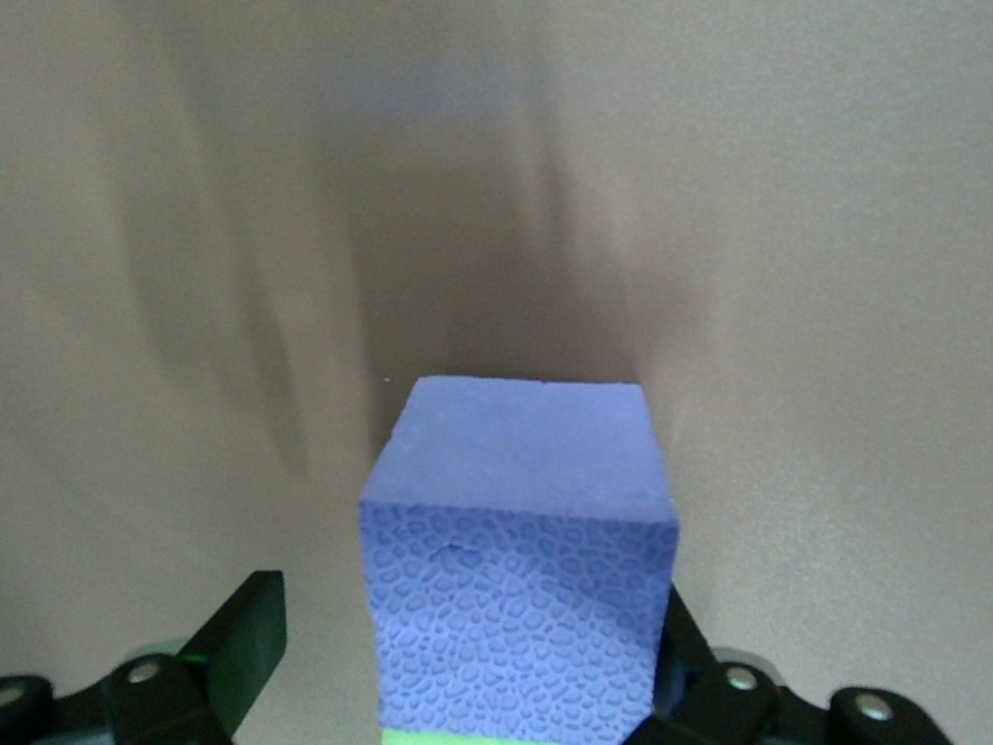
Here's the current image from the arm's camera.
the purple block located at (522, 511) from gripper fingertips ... 2.7 in
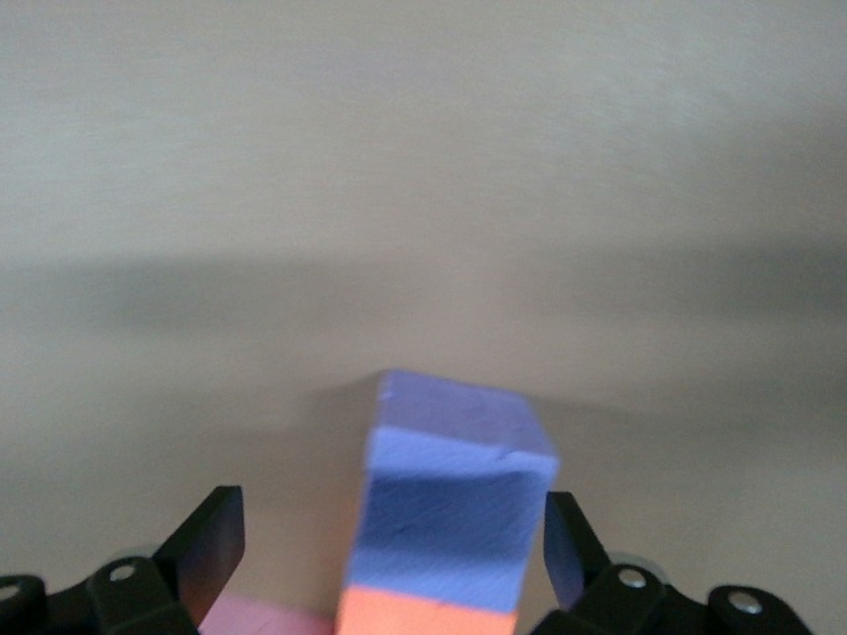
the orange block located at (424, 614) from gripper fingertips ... 1.4 in
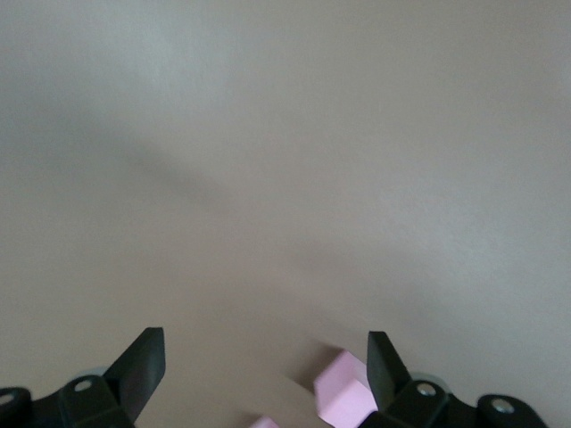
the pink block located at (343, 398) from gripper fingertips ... 9.9 in
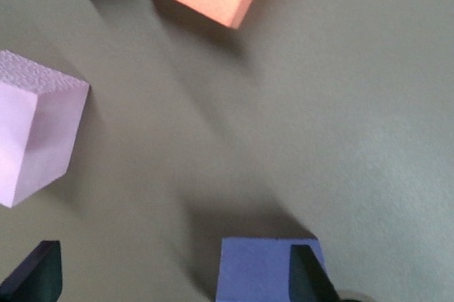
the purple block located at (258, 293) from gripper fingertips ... 2.3 in
